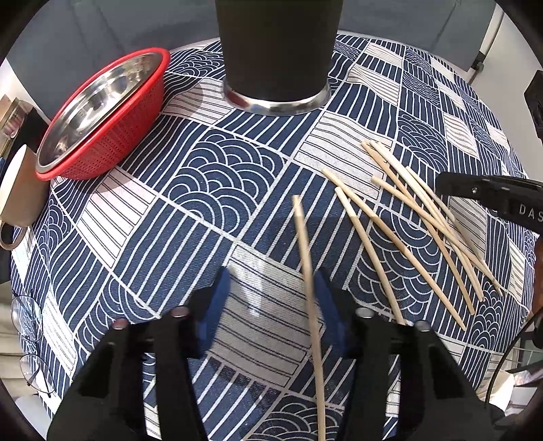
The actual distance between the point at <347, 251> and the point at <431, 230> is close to 8 centimetres.
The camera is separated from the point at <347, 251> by 13 centimetres.
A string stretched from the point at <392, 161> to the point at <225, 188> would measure 14 centimetres.
